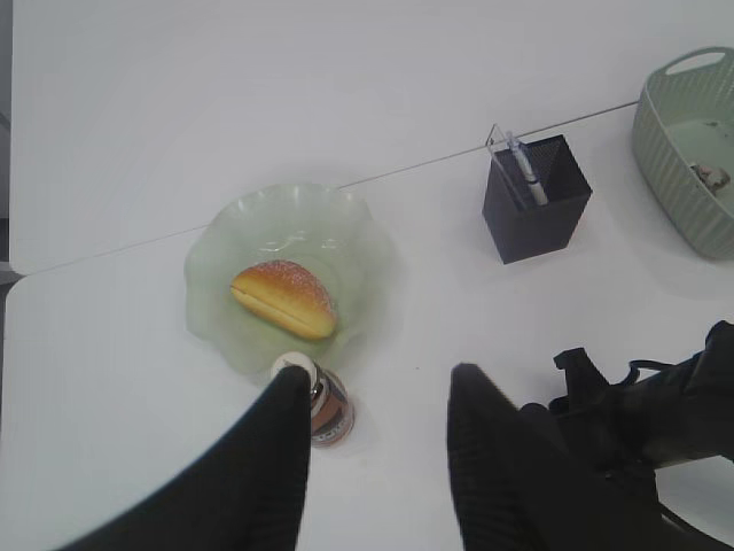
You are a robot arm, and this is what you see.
**dist the pen holder @ x=535, y=234 to the coffee bottle @ x=321, y=404? Tell me briefly.**
The straight-line distance between the pen holder @ x=535, y=234 and the coffee bottle @ x=321, y=404 is 274 millimeters.

**camera to the pen holder @ x=535, y=234 distance pls
Tell me briefly.**
Measured from the camera, the pen holder @ x=535, y=234 is 564 millimeters away.

**How much distance separates the camera from pixel x=567, y=310? Tell me briefly.**
The camera is separated from pixel x=567, y=310 by 580 millimeters.

